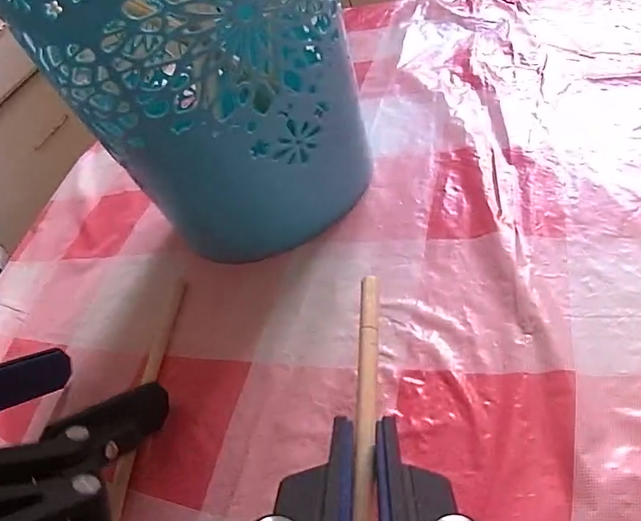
1. The spot at (358,65) — depth? Reply in plain English.
Maybe 31.2 cm.
2. Say the depth of the spot at (196,96). Reply in plain English.
Close to 15.3 cm.
3. What's the distance from my viewpoint to the spot at (177,328)? Reply in plain English.
The camera is 20.0 cm from the spot at (177,328).
4. Please compare the spot at (542,117) and the spot at (151,223) and say which is nearer to the camera. Reply in plain English.
That would be the spot at (542,117).
5. Which is closer: the spot at (40,127), the spot at (565,437)? Reply in plain English.
The nearer one is the spot at (565,437).
